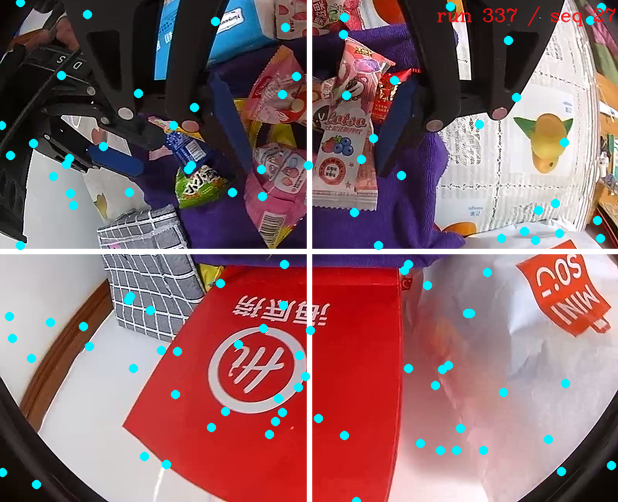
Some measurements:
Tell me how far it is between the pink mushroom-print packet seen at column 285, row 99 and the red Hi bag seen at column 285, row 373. 19.7 centimetres
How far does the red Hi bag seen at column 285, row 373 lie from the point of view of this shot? 15.5 centimetres
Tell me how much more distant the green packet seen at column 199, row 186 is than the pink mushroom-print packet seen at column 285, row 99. 8.1 centimetres
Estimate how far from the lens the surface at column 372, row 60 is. 11.9 centimetres
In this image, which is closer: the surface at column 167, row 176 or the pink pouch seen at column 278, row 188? the pink pouch seen at column 278, row 188
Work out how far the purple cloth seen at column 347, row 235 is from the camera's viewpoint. 24.6 centimetres
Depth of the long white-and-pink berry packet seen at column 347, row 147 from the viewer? 12.0 centimetres
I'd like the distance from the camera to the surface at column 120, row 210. 34.5 centimetres
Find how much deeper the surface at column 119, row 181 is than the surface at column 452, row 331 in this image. 14.7 centimetres
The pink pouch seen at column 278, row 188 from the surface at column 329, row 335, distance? 12.3 centimetres
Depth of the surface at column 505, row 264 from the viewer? 14.8 centimetres
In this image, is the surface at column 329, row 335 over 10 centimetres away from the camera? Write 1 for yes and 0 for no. 1
